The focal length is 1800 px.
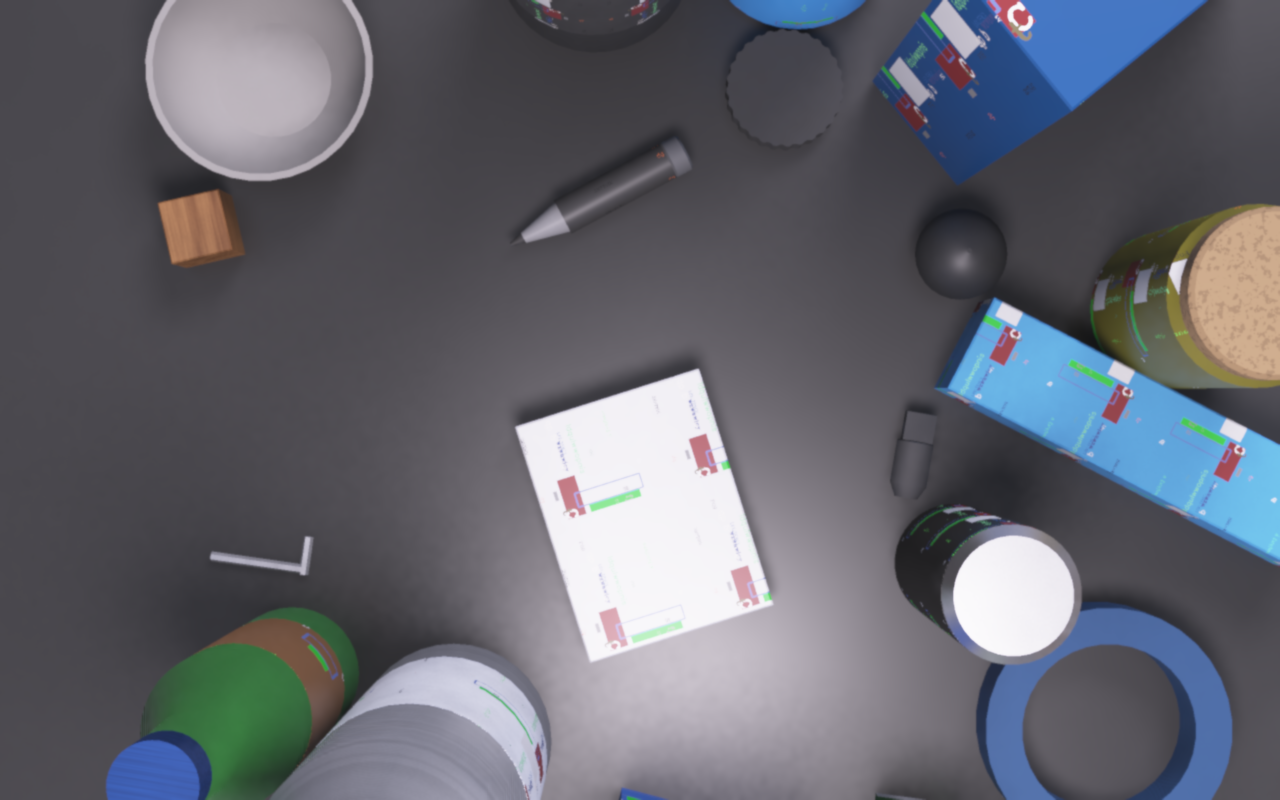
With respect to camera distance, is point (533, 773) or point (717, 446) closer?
point (533, 773)

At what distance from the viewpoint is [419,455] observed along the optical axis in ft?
2.651

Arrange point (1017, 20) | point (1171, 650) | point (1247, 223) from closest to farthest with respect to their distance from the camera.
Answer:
point (1017, 20)
point (1247, 223)
point (1171, 650)

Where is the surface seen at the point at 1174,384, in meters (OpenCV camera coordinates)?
(0.226, -0.007, 0.759)

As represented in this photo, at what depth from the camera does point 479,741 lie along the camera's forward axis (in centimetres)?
63.2

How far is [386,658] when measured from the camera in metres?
0.808

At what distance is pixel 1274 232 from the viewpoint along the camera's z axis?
66.6 centimetres

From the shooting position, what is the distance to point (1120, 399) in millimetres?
769

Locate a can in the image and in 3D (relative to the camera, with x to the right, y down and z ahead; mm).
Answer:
[989, 582], at (131, 68, 674)

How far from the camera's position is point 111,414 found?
2.651ft

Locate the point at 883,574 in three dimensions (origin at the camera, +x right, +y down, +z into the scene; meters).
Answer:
(0.109, 0.078, 0.808)

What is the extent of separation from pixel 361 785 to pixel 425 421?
0.894 feet

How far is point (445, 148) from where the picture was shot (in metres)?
0.807

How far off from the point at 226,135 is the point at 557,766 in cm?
31.8

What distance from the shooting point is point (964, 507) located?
778 millimetres

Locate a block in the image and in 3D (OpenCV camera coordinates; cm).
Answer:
(201, 228), at (-19.0, -7.4, 78.0)

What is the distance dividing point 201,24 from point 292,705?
0.312m

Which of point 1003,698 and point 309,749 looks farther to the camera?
point 1003,698

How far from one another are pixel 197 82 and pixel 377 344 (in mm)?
140
